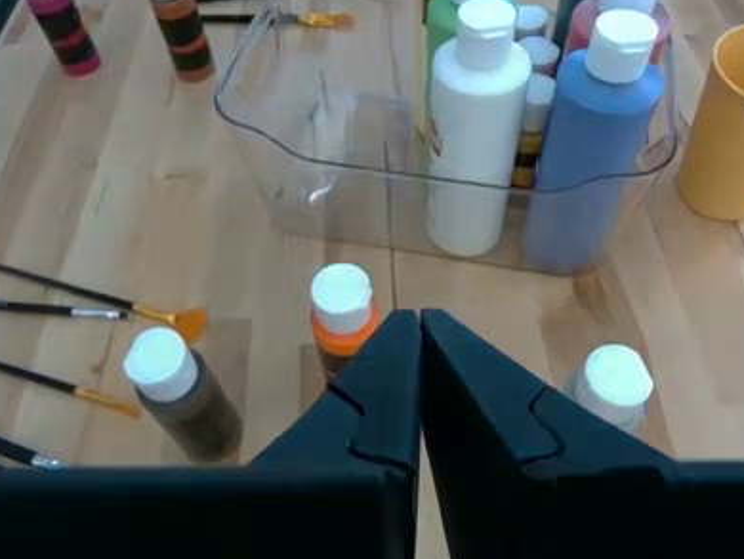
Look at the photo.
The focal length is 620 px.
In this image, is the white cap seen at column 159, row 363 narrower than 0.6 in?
No

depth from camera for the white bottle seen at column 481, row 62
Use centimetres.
The camera is 28.4 cm from the white bottle seen at column 481, row 62.

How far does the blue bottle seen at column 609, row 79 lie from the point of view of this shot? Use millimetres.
I'd say 275 mm.

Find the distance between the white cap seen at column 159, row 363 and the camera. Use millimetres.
That's 261 mm.

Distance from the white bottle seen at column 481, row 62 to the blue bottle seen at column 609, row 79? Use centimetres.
I get 5.7 cm.

